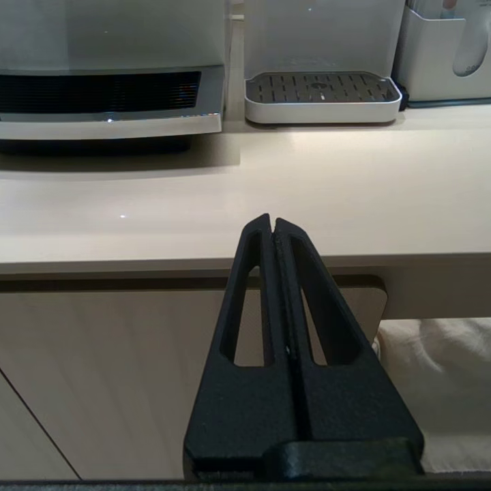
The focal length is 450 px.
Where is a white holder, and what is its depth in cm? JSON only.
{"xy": [326, 56], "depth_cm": 57.5}
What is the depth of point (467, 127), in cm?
53.4
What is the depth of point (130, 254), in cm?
38.2
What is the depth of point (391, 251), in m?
0.379
